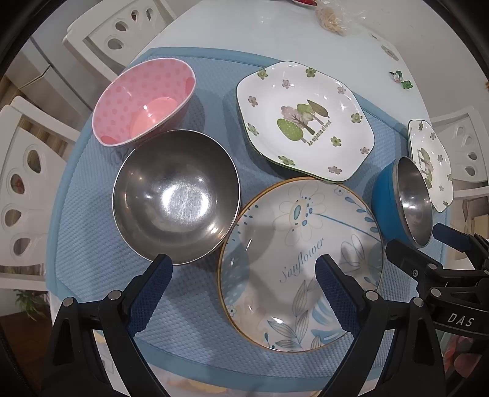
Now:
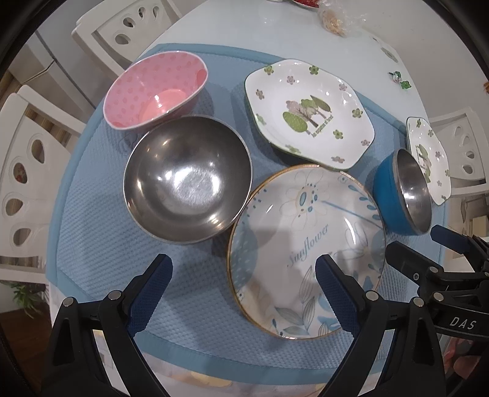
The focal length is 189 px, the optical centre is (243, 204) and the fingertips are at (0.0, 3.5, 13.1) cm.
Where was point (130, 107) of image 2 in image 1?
[120, 118]
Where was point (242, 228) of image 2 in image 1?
[233, 245]
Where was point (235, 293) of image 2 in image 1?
[226, 309]
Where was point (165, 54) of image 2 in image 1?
[153, 61]
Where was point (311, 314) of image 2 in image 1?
[304, 327]
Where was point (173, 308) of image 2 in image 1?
[168, 320]
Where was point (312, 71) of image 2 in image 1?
[309, 74]
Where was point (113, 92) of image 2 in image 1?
[102, 103]
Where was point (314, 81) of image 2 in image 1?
[310, 84]
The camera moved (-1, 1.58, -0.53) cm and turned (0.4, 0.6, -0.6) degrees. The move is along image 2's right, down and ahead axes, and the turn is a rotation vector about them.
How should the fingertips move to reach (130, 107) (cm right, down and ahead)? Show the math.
Match in image 1: (120, 118)
Lens distortion: too large to triangulate
Depth ≈ 18.2 cm
Right of the camera ≈ -14.2 cm
Down from the camera ≈ -12.1 cm
From the fingertips = (right, down, depth) - fingertips = (-14.2, -12.1, 18.2) - (0.0, 3.5, 13.1) = (-14.2, -15.6, 5.1) cm
Between the fingers? no
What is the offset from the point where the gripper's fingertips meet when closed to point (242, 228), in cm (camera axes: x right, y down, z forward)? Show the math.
Match in image 1: (233, 245)
Lens distortion: small
Corrected for the turn = (233, 245) rotated by (-0.4, -0.6, 0.6) degrees = (231, 246)
Shift in y = 246 - 228 = 18 px
Pixels from centre = 246 - 204 = 42 px
Depth = (focal length × move down - pixels from centre × move ahead) / shift = (189 × 1.58 - 42 × (-0.53)) / 18 = (298.62 - (-22.26)) / 18 = 320.88 / 18 = 17.8 cm
Right of the camera = (x - centre x) × depth / focal length = (242 - 243) × 17.8 / 189 = -0.1 cm
Down from the camera = (y - centre y) × depth / focal length = (228 - 204) × 17.8 / 189 = 2.3 cm
From the fingertips = (right, down, depth) - fingertips = (-0.1, 2.3, 17.8) - (0.0, 3.5, 13.1) = (-0.1, -1.2, 4.7) cm
Between the fingers? no
